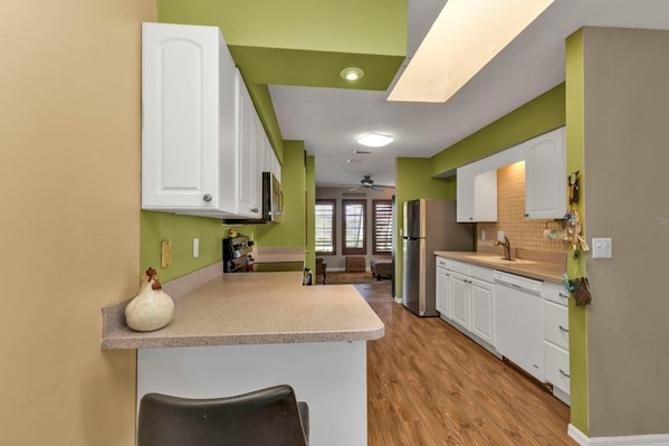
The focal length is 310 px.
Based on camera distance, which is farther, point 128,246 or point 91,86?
point 128,246

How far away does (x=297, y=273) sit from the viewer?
8.21 feet

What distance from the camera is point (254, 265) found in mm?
3317

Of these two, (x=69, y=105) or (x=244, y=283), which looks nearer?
(x=69, y=105)

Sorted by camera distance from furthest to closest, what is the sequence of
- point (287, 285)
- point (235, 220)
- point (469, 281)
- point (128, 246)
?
point (469, 281) → point (235, 220) → point (287, 285) → point (128, 246)

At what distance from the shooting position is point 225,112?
54.0 inches

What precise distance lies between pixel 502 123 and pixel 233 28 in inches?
113

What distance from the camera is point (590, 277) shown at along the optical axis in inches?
70.0

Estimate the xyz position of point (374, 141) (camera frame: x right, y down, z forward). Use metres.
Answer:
(0.52, -1.05, 3.94)

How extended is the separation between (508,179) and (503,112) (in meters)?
0.97

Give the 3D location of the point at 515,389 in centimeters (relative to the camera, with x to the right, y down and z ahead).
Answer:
(144, 132, 242)

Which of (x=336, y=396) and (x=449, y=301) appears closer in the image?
(x=336, y=396)

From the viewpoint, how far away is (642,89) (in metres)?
1.79

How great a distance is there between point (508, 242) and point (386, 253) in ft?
18.4

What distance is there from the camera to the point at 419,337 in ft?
11.7

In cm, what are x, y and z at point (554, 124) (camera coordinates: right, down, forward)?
(183, -82, 251)

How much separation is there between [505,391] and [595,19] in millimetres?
2569

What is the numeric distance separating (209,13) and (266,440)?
1681mm

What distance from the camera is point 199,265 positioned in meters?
1.99

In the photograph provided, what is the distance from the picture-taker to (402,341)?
11.2 ft

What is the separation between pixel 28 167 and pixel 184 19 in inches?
38.5

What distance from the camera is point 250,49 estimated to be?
1.45m

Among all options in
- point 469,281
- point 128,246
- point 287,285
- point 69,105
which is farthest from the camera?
point 469,281
